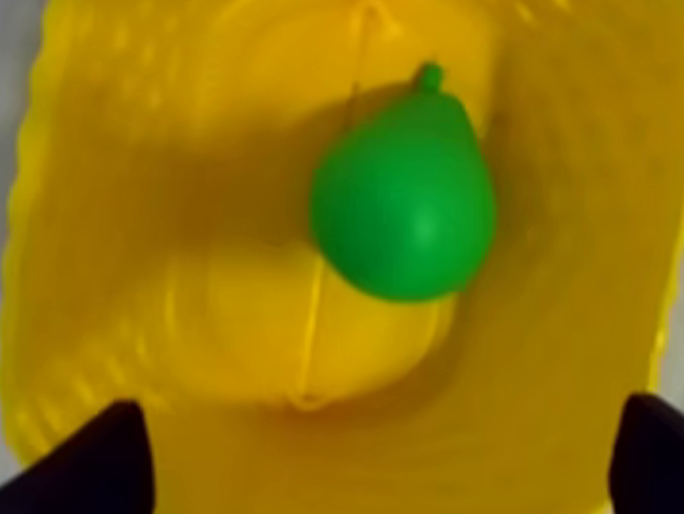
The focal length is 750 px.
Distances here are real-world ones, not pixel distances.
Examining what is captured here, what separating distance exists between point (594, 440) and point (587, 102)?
11.5 centimetres

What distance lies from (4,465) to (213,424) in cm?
11.6

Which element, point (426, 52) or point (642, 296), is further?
point (426, 52)

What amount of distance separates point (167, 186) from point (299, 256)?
6.0 cm

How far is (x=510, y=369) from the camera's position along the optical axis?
26.5cm

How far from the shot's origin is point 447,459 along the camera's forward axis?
0.833 ft

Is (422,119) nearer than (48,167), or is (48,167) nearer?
(48,167)

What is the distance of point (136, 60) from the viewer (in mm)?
232

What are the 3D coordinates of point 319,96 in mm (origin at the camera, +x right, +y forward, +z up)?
(-9, 288, 63)

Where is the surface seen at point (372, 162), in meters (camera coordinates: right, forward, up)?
(0.010, 0.238, 0.031)

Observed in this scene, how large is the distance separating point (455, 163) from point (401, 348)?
9.5cm

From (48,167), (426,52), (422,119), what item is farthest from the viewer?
(426,52)

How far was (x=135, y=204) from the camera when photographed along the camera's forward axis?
25.0cm

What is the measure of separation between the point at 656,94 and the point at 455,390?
13.6 centimetres

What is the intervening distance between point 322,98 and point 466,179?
0.259 feet

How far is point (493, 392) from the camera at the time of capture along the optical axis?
0.267 metres

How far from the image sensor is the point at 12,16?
286mm

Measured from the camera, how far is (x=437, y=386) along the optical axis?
0.953 ft

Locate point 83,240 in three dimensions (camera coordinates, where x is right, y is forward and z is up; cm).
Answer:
(-8.0, 21.9, 0.5)

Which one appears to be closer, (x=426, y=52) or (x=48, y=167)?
(x=48, y=167)

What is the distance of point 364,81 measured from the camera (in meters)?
0.288

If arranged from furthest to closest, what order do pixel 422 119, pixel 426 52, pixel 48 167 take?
1. pixel 426 52
2. pixel 422 119
3. pixel 48 167

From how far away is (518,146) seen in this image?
0.920 ft
